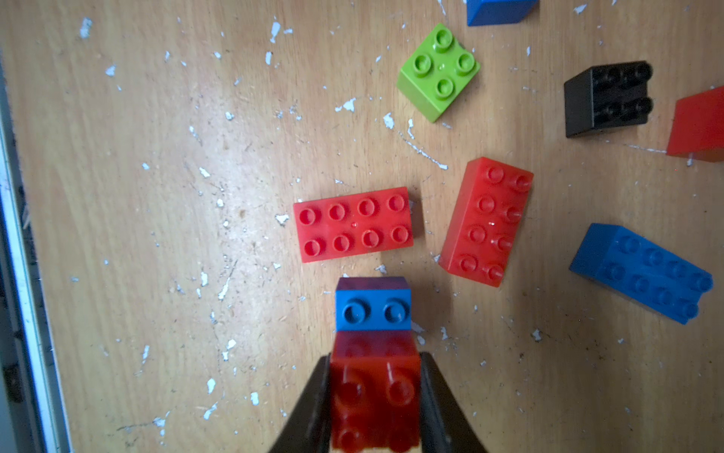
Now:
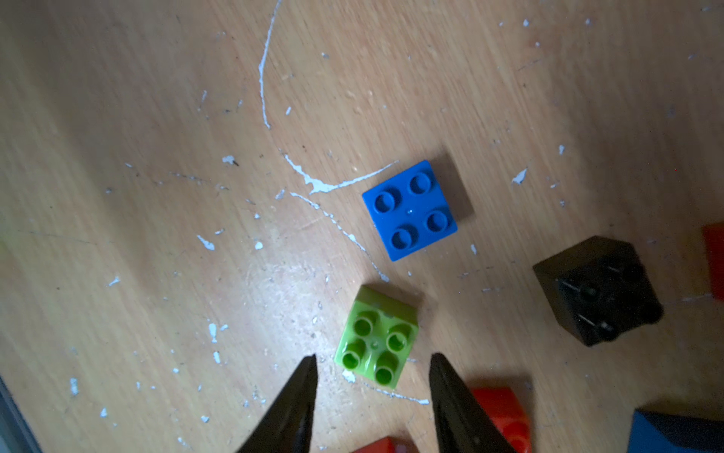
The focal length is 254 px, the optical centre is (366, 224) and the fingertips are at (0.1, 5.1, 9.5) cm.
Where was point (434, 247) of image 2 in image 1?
[500, 36]
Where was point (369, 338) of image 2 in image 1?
[440, 57]
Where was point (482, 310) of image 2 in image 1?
[516, 104]
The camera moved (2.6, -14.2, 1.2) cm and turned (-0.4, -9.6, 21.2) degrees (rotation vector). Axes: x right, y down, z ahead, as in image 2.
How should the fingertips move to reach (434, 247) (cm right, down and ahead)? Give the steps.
In image 1: (500, 36)
Lens distortion: small
Without the rotation = (500, 36) rotated by (0.4, 9.6, -21.2) degrees = (471, -30)
Shift in y = -30 - 247 = -277 px
Pixels from centre = -30 - 224 = -254 px
Depth = (focal length · move down - pixels from centre · move ahead) / shift = (254 · (-14.2) - (-254) · 1.2) / (-277) = (-3606.8 - (-304.8)) / (-277) = -3302 / (-277) = 11.9 cm
Right of the camera = (x - centre x) · depth / focal length = (434 - 366) · 11.9 / 254 = 3.2 cm
Down from the camera = (y - centre y) · depth / focal length = (247 - 224) · 11.9 / 254 = 1.1 cm
From the fingertips = (right, down, depth) - fingertips = (3.2, 1.1, 11.9) - (0.1, 5.1, 9.5) = (3.1, -4.0, 2.4) cm
Between the fingers? no
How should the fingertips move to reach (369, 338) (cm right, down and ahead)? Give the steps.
In image 1: (440, 57)
Lens distortion: small
Without the rotation = (440, 57) rotated by (0.4, 9.6, -21.2) degrees = (417, 23)
Shift in y = 23 - 338 = -315 px
Pixels from centre = 23 - 224 = -201 px
Depth = (focal length · move down - pixels from centre · move ahead) / shift = (254 · (-14.2) - (-201) · 1.2) / (-315) = (-3606.8 - (-241.2)) / (-315) = -3365.6 / (-315) = 10.7 cm
Right of the camera ≈ 0.1 cm
Down from the camera ≈ 4.5 cm
From the fingertips = (right, down, depth) - fingertips = (0.1, 4.5, 10.7) - (0.1, 5.1, 9.5) = (0.0, -0.6, 1.2) cm
Between the fingers? maybe
